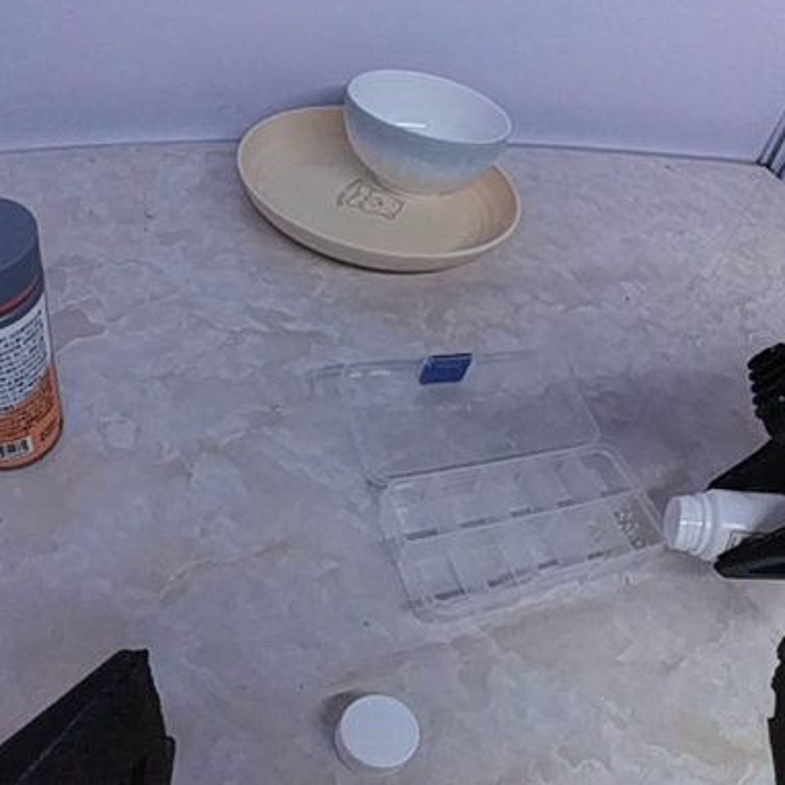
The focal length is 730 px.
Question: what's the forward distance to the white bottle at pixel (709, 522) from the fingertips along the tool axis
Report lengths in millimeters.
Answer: 172 millimeters

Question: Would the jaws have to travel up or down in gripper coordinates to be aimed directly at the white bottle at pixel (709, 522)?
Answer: Down

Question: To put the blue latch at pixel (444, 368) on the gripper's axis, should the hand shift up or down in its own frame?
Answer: Down

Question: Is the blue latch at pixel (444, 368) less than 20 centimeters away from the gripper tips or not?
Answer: Nope

